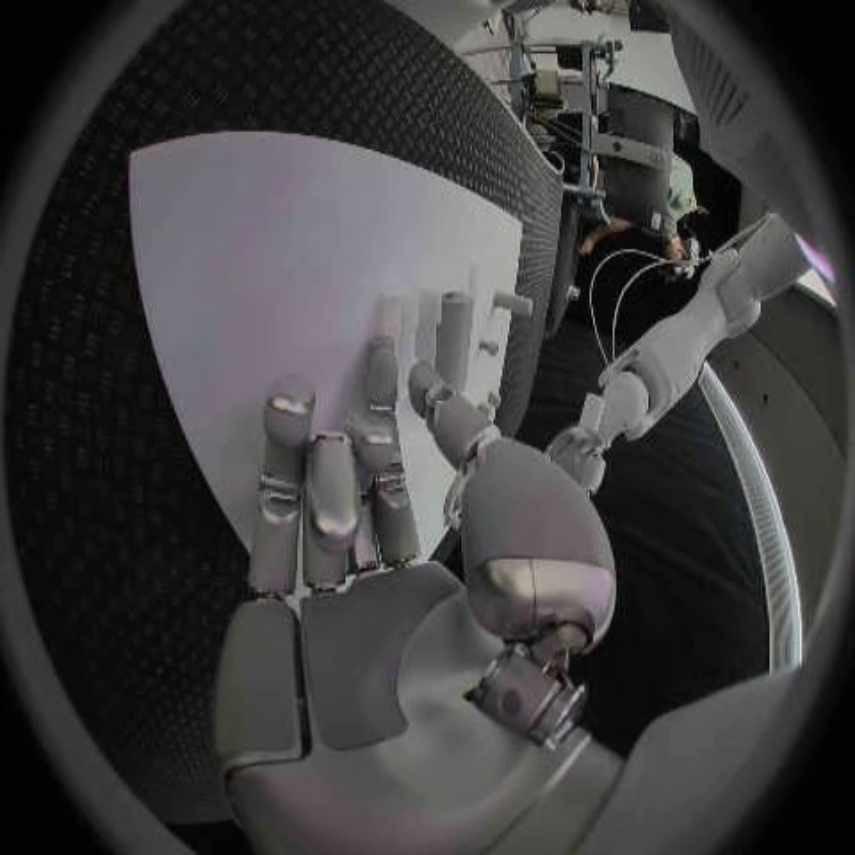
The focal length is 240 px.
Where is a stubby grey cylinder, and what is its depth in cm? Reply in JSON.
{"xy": [455, 328], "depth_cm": 15.6}
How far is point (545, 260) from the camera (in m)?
0.450
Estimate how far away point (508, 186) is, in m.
0.218
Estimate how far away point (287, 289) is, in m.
0.088
